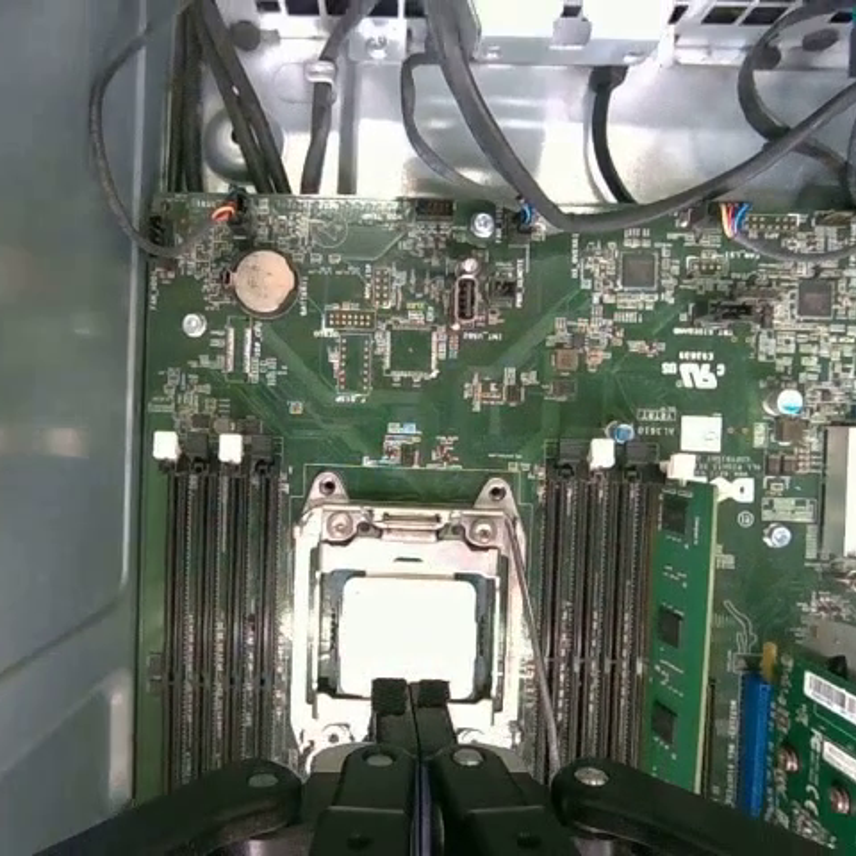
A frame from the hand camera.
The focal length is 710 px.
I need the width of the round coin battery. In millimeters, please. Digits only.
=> 20
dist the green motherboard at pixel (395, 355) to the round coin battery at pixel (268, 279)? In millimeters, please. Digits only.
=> 48
